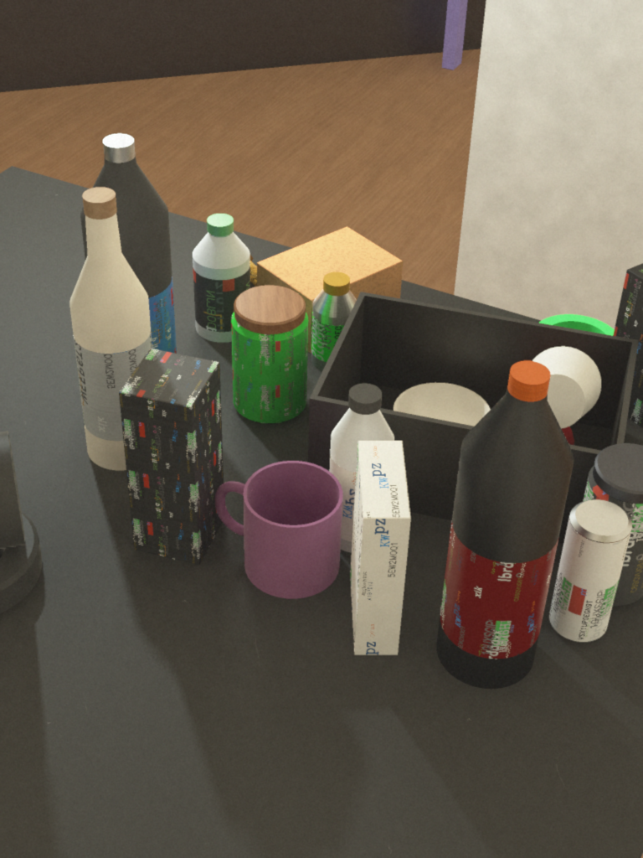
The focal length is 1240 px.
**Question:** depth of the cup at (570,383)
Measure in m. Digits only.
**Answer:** 1.19

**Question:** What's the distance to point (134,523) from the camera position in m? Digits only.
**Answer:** 1.19

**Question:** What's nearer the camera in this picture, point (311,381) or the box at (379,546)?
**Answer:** box at (379,546)

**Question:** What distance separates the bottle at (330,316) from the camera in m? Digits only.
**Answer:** 1.39

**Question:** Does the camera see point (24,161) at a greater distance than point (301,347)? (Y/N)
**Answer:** Y.

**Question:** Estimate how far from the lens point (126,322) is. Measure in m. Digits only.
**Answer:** 1.19

